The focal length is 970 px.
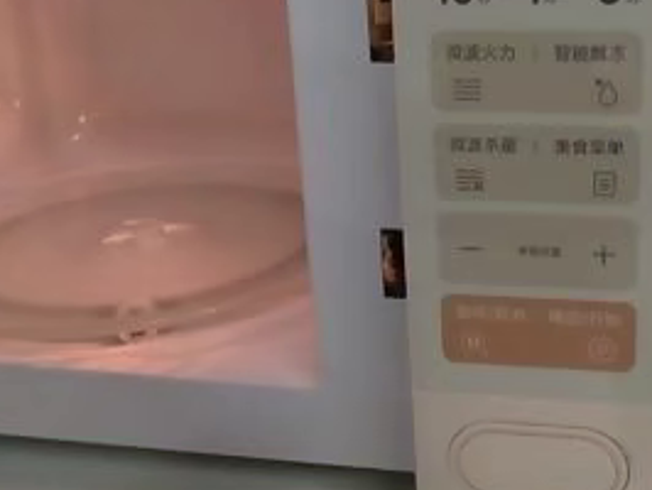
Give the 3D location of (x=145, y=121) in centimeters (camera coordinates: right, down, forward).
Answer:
(-11.3, -8.0, 64.2)

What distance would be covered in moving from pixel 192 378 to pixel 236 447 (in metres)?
0.029

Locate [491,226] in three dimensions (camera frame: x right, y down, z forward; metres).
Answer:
(0.048, -0.005, 0.278)

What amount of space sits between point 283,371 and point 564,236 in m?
0.112

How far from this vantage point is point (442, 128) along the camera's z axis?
0.273 meters

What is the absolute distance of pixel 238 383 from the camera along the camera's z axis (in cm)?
33.0

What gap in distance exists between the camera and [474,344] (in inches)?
11.58

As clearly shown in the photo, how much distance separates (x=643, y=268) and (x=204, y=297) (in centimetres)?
21.3

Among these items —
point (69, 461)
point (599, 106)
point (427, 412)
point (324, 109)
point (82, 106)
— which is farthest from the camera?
point (82, 106)

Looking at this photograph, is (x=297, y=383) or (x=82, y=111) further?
(x=82, y=111)

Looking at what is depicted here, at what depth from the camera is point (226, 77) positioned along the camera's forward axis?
2.017ft

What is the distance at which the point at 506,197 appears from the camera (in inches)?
10.77

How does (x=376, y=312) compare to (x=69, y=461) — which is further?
(x=69, y=461)

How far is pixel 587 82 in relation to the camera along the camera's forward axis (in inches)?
10.02

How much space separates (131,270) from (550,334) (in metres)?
0.235

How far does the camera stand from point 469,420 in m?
0.305

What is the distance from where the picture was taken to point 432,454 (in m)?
0.314

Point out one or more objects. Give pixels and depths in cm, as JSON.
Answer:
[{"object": "orange key", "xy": [542, 334], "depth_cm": 28.5}, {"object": "button", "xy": [538, 466], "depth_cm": 30.3}]
